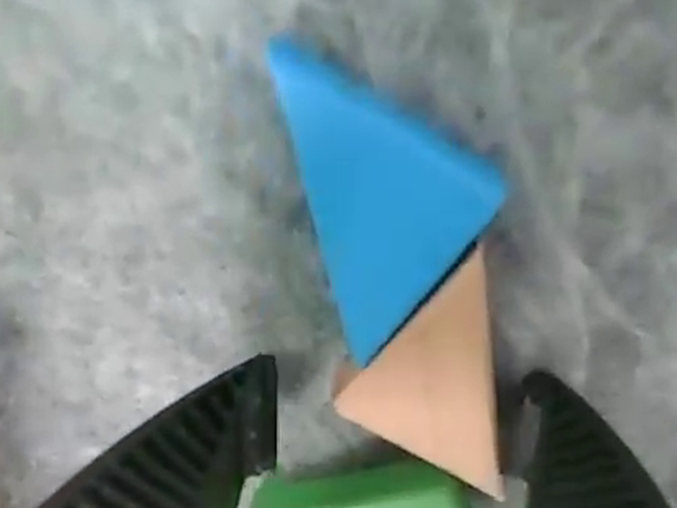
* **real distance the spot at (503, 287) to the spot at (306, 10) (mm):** 49
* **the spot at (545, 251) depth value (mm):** 107
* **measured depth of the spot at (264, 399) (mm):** 109
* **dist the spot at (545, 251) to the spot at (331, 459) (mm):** 52
